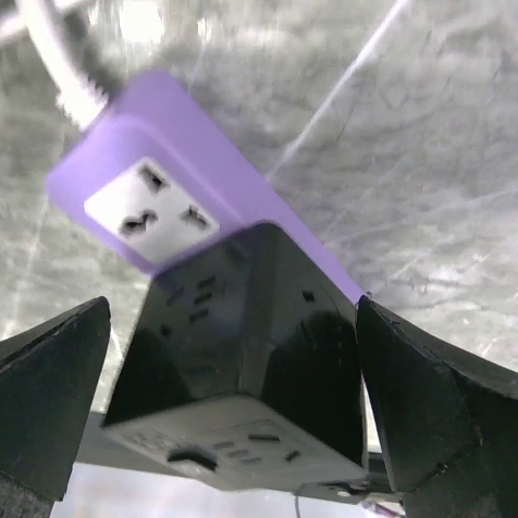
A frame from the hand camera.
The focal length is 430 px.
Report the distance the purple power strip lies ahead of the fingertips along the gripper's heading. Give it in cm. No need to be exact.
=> Looking down the gripper's axis, the fingertips are behind the purple power strip by 2 cm.
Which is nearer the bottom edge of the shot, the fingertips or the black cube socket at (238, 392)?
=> The black cube socket at (238, 392) is nearer the bottom of the shot than the fingertips.
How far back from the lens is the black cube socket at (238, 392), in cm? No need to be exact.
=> In camera coordinates, the black cube socket has a depth of 10 cm.
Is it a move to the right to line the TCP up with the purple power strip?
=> No.
